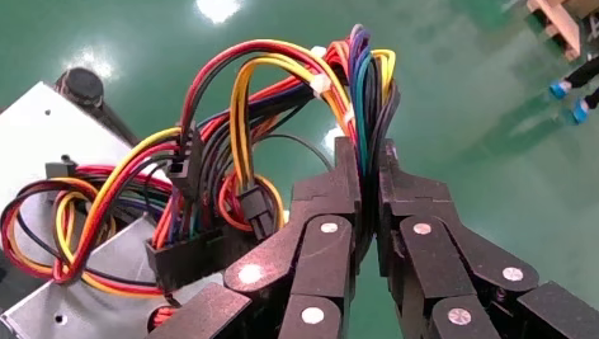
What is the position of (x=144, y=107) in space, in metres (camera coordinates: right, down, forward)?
(-0.462, -0.187, 1.679)

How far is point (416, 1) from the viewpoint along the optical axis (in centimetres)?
340.7

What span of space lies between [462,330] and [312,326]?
2.3 cm

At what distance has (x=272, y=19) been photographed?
7.647 feet

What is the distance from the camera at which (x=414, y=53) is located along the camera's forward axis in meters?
3.007

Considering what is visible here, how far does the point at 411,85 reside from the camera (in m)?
2.810

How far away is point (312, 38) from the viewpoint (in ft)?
8.060

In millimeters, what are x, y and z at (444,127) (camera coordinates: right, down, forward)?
(749, -216, 2800)

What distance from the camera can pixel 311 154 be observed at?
207.3 centimetres

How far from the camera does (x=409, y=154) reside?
2.462m

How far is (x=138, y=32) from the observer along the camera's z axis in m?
1.807

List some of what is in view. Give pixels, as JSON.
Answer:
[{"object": "wires", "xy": [269, 95]}, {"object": "box", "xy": [60, 329]}]
